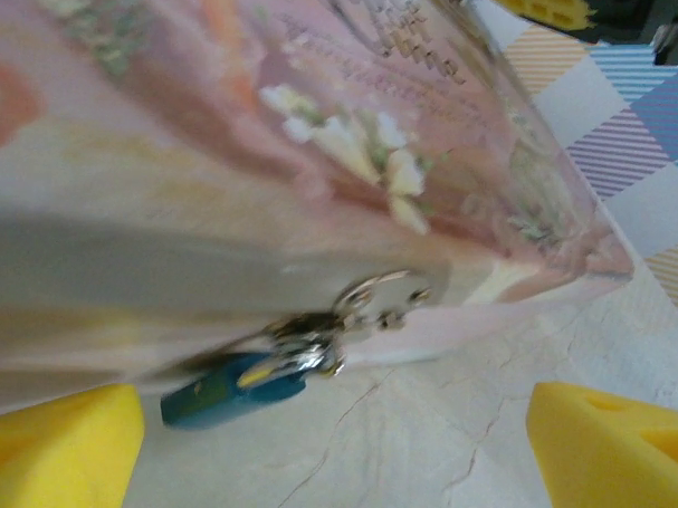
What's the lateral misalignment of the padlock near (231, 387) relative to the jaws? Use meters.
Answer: 0.021 meters to the left
